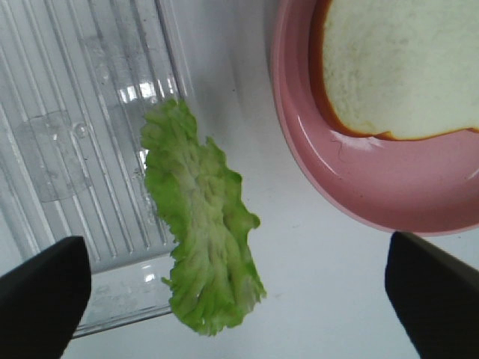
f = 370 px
(1) The plate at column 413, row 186 within 20cm of the fingers' ends? Write 1 for yes and 0 for no.
Solution: 1
(2) How far is the lettuce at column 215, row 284 in front of your fingers, counting only the direction they point? Measure in cm.
Solution: 1.6cm
(3) In the wrist camera image, what side-to-side and up-down translation aligns the tool tip with the lettuce? Measure in cm.
Solution: left: 0.9cm / down: 2.3cm
